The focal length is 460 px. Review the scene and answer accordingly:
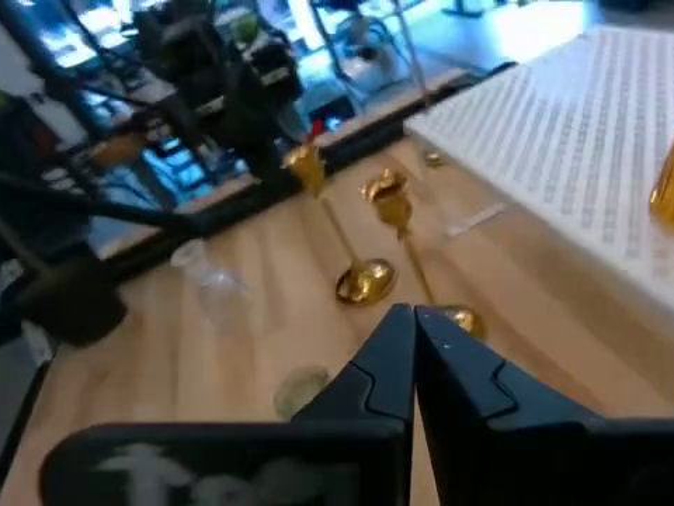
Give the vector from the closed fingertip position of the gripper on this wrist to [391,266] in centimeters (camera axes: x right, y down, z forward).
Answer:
(3.7, -0.4, 37.4)

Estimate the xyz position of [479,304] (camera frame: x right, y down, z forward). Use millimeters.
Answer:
(127, 45, 395)

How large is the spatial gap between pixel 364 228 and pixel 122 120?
1.519 m

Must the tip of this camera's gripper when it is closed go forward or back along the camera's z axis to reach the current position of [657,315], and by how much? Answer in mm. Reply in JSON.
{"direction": "forward", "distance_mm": 73}

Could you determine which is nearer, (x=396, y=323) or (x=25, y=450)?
(x=396, y=323)

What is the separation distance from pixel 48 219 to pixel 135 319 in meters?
0.185

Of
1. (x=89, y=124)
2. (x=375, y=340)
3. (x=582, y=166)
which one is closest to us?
(x=375, y=340)

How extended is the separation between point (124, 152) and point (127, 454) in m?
1.744

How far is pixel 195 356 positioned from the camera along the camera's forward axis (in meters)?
0.506

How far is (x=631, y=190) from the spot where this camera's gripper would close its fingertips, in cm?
19.1

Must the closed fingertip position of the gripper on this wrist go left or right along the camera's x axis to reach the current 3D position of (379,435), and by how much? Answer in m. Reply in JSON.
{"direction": "left", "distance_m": 0.018}

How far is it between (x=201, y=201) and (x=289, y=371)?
0.447m

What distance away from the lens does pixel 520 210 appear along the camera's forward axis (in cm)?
26.4

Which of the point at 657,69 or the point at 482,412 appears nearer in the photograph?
the point at 482,412

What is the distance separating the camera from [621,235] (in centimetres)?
20.9

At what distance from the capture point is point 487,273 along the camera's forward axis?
1.375 feet

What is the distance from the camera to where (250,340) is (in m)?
0.489

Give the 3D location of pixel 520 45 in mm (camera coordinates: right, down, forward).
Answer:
(1348, -1524, 3222)

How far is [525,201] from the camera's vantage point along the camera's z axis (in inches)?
10.18

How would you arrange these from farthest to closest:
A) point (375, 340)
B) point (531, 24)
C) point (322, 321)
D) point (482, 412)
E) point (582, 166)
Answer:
point (531, 24) → point (322, 321) → point (582, 166) → point (375, 340) → point (482, 412)

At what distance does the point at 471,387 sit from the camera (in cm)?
6.6

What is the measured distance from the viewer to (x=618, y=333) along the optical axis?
316 mm

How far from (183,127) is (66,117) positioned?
1.903m

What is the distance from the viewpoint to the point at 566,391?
301 mm

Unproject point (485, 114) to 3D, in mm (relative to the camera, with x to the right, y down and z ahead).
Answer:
(123, -114, 367)

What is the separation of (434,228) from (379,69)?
11.477 ft

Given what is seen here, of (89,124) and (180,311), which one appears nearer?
(180,311)
